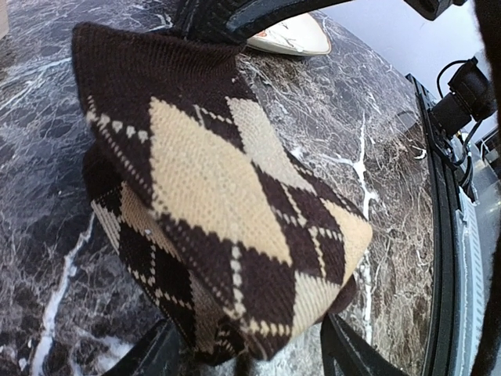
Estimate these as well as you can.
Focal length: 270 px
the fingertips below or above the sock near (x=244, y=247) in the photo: Below.
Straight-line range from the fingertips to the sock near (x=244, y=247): 1.9 in.
